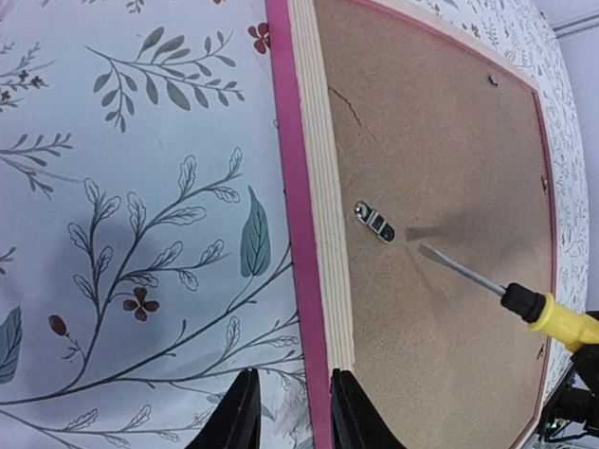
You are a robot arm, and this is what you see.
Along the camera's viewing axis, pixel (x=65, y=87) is 89 mm out.
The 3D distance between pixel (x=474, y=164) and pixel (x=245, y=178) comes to 152 mm.
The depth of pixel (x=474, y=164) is 189 mm.
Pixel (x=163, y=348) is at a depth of 107 mm.
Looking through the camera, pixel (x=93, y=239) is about 96 mm away.
